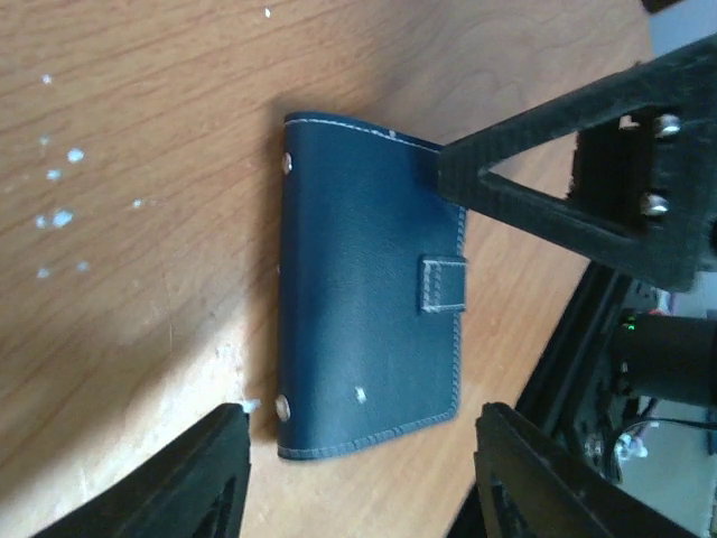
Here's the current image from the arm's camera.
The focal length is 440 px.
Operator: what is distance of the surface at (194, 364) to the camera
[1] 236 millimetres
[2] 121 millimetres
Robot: 2
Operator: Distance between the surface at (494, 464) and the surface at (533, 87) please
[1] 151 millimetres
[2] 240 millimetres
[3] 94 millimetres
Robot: 2
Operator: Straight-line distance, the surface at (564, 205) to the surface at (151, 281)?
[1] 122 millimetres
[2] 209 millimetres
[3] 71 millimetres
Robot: 1
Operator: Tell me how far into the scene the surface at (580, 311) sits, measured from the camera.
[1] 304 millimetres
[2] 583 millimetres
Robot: 1
